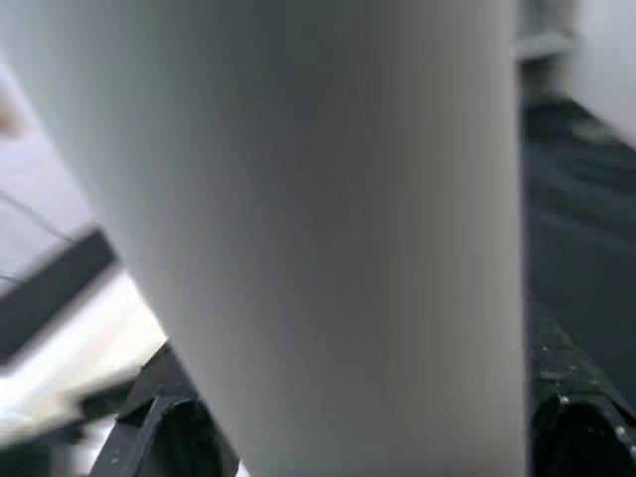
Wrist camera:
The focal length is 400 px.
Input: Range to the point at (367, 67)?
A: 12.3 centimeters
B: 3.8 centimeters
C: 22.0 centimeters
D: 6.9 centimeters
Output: B
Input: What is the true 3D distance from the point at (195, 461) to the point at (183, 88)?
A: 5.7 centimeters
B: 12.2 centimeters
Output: A
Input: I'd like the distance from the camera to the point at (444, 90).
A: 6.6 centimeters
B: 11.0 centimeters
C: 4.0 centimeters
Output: C
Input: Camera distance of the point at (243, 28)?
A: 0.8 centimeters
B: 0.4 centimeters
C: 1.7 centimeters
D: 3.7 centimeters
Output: D
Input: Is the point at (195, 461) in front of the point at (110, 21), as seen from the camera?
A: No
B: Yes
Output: A
